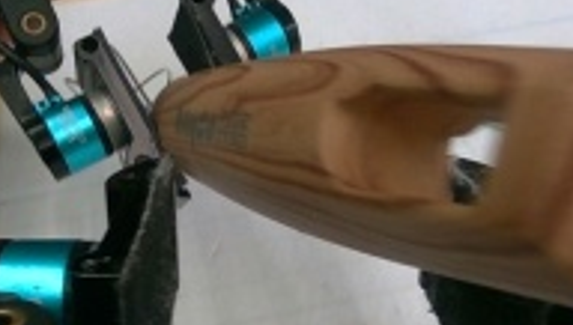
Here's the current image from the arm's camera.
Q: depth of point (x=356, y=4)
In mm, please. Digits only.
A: 449
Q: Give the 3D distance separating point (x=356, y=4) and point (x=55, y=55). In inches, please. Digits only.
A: 13.1
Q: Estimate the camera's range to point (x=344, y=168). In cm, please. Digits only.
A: 7.4
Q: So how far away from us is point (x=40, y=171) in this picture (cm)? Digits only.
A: 33.1
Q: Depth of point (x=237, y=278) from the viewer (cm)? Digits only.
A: 27.7
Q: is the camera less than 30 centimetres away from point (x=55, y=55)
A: Yes.
